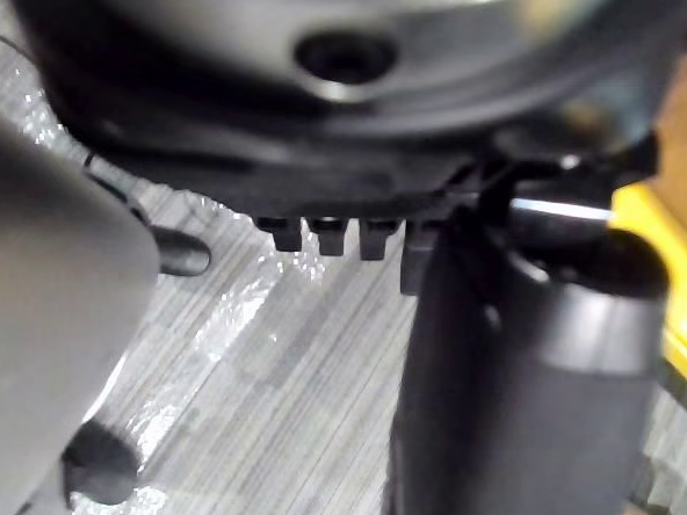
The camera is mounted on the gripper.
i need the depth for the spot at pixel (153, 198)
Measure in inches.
Around 22.1 in

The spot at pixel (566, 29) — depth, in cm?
Around 3.6 cm

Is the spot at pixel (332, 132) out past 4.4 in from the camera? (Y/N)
N

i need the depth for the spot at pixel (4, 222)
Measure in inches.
Around 4.7 in

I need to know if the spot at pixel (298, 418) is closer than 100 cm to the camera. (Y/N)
Y

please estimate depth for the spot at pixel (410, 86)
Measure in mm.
Around 42 mm

